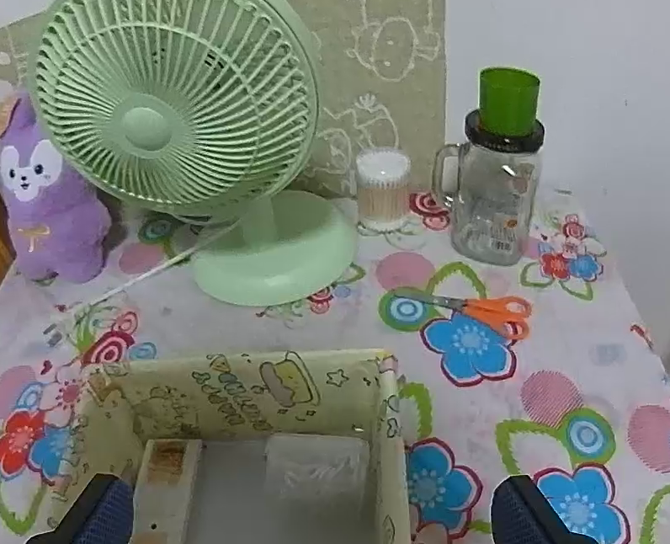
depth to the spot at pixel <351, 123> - 0.558 m
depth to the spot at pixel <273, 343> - 0.446 m
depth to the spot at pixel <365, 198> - 0.533 m
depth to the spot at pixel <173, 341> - 0.458 m
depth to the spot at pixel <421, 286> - 0.485 m
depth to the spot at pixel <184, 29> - 0.270 m
